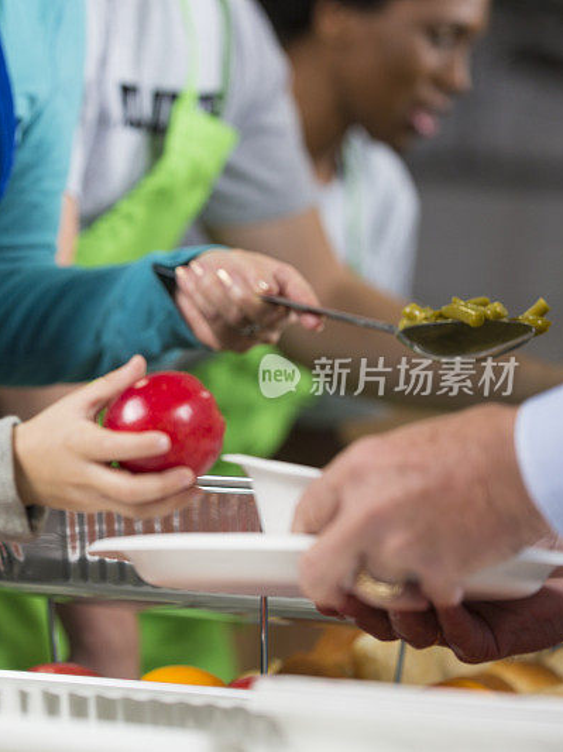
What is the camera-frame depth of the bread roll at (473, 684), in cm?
235.7
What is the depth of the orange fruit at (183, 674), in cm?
214.4
